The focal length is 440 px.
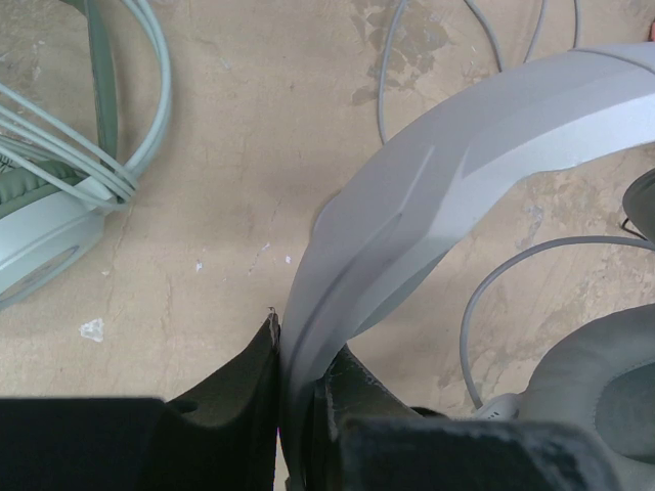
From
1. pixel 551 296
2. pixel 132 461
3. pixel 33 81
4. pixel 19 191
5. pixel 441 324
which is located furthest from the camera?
pixel 551 296

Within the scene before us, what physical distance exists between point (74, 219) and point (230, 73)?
162 millimetres

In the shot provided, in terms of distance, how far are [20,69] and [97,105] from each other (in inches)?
2.77

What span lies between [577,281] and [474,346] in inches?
6.42

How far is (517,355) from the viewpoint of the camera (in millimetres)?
489

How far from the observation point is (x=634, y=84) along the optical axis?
0.244ft

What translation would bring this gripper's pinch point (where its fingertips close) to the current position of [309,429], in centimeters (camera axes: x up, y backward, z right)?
(-1.5, 4.9, 0.2)

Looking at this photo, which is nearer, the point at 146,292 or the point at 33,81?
the point at 33,81

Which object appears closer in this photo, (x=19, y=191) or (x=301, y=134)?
(x=19, y=191)

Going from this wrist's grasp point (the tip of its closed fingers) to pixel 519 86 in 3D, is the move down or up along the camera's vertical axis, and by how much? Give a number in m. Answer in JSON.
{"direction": "up", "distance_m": 0.057}

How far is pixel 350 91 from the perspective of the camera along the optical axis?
1.199ft

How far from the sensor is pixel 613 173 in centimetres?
51.3

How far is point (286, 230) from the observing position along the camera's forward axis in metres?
0.359

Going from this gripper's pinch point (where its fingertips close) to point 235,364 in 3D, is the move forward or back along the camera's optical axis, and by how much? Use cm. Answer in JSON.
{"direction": "back", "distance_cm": 4.8}

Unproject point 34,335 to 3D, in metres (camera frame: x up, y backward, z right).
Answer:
(-0.061, -0.297, -0.199)

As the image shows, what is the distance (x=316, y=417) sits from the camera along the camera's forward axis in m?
0.091

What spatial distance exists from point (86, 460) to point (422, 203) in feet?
0.216

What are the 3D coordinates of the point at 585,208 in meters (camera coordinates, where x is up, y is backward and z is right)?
(0.043, -0.501, 0.298)

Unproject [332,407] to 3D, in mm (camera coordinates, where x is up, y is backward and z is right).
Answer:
(-29, -77, 1)

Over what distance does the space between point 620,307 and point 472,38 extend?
39.2cm

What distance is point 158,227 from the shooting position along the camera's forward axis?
319 millimetres

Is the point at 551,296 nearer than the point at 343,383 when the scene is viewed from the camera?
No

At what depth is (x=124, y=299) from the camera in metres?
0.317

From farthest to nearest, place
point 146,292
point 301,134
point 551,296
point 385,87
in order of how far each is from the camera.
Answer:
point 551,296
point 385,87
point 301,134
point 146,292

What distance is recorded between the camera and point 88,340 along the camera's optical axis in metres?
0.311

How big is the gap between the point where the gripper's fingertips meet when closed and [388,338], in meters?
0.282

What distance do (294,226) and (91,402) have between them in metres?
0.328
